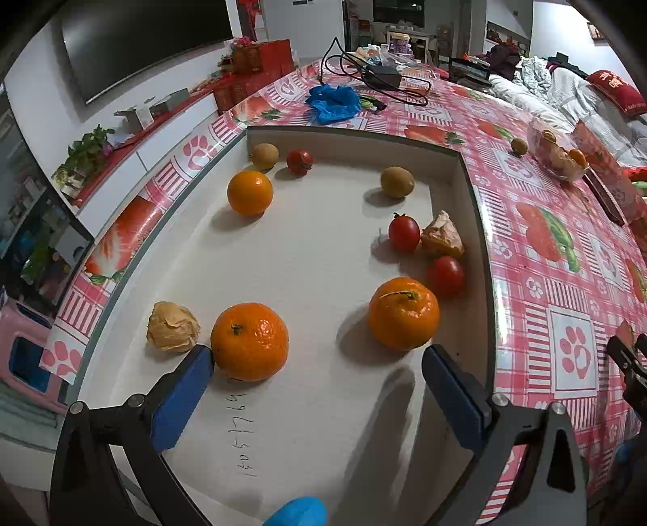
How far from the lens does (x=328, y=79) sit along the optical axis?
0.420 meters

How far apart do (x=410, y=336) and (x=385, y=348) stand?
0.025 metres

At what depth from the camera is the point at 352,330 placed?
0.130 metres

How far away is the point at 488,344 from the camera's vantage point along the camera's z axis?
92 millimetres

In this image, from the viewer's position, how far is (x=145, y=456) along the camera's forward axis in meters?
0.040

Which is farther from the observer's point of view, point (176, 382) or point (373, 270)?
point (373, 270)

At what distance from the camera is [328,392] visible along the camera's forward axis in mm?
113

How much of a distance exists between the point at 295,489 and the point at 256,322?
0.279 feet

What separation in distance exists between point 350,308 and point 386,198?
0.100 m

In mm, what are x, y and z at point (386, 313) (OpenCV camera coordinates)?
(30, 16, 105)

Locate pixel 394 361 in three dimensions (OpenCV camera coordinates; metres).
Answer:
(0.039, 0.044, 0.119)

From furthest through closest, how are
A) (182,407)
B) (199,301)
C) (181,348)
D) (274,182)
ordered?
1. (274,182)
2. (199,301)
3. (181,348)
4. (182,407)

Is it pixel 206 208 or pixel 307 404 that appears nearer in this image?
pixel 307 404

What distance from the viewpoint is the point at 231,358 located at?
96 millimetres

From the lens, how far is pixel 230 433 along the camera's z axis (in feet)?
0.336

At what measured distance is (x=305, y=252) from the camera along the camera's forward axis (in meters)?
0.160

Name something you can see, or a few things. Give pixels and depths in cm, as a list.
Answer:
- shallow white tray (316,425): 10.4 cm

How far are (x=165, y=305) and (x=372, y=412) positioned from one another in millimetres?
122
